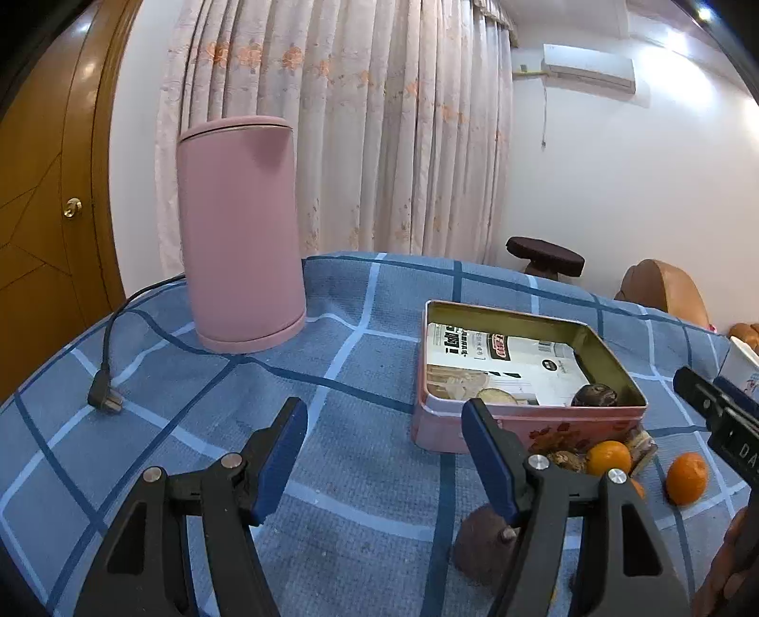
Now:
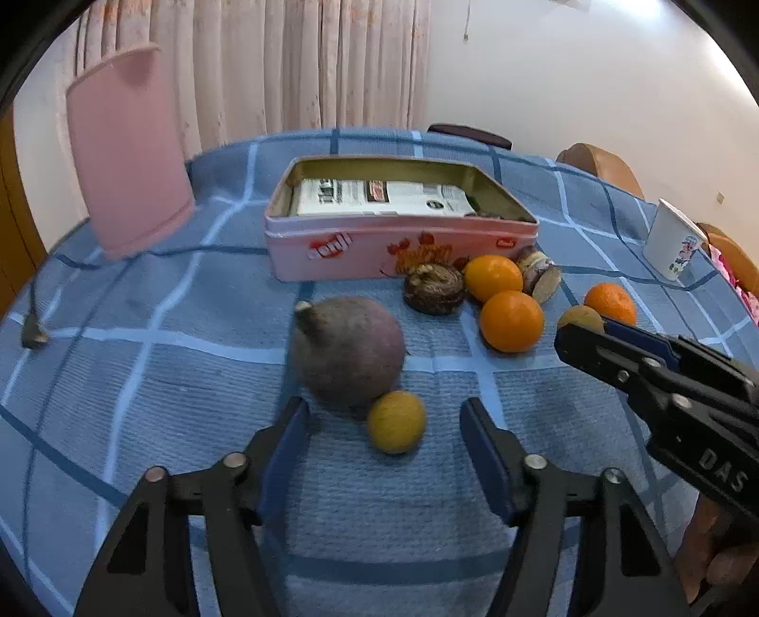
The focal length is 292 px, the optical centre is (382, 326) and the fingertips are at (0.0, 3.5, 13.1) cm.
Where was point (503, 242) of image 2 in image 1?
[618, 425]
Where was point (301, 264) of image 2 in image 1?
[449, 439]
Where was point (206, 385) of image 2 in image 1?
[353, 556]
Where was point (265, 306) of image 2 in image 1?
[411, 479]
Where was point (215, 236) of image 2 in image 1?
[340, 371]
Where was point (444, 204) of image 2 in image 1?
[557, 364]
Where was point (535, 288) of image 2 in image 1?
[637, 466]
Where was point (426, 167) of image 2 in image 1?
[544, 323]
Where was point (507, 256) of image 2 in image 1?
[620, 438]
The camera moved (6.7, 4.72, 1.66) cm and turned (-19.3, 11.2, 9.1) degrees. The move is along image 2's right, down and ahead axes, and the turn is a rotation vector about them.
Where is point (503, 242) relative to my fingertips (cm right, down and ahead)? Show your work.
Same point in image 1: (618, 425)
Lens distortion: too large to triangulate
Depth ≈ 19.1 cm
Right of the camera ≈ 8.7 cm
Down from the camera ≈ -6.1 cm
Offset = (right, down, depth) − fingertips = (8.7, -6.1, 19.1) − (0.0, 3.5, 13.1) = (8.7, -9.6, 6.0) cm
Would closing now pinch that exact spot? no
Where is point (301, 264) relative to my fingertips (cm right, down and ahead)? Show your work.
Same point in image 1: (449, 439)
Lens distortion: too large to triangulate
Depth ≈ 18.6 cm
Right of the camera ≈ -5.3 cm
Down from the camera ≈ -4.1 cm
Offset = (right, down, depth) − fingertips = (-5.3, -4.1, 18.6) − (0.0, 3.5, 13.1) = (-5.3, -7.6, 5.5) cm
Would closing now pinch that exact spot? no
